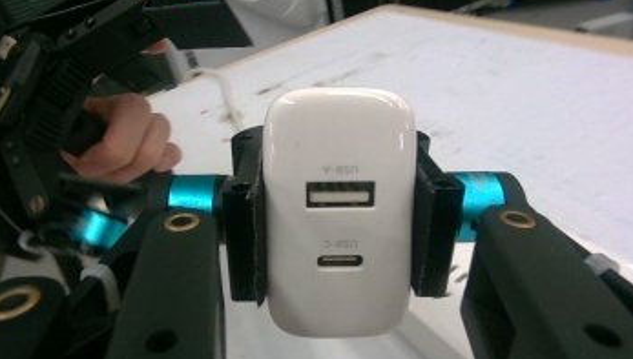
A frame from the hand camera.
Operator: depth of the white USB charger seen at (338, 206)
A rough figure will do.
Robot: 94 mm.
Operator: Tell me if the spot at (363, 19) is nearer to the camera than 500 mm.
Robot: Nope.
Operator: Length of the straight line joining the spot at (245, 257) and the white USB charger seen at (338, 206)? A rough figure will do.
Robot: 24 mm.
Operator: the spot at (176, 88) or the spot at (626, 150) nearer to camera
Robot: The spot at (626, 150).
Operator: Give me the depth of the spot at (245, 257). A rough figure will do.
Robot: 88 mm.
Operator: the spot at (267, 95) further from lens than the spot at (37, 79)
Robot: Yep.
